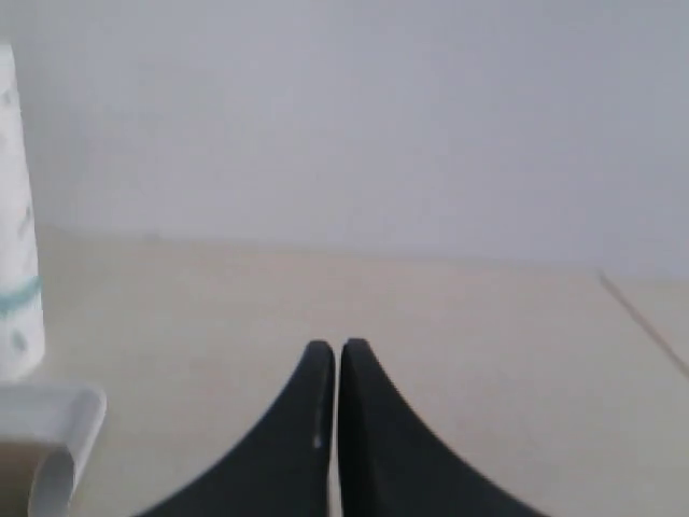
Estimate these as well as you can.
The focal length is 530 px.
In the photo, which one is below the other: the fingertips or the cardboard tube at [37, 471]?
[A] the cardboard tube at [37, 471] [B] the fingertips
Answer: A
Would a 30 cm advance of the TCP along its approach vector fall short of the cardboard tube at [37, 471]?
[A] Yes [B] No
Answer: B
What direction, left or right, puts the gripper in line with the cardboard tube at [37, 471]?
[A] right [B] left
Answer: B
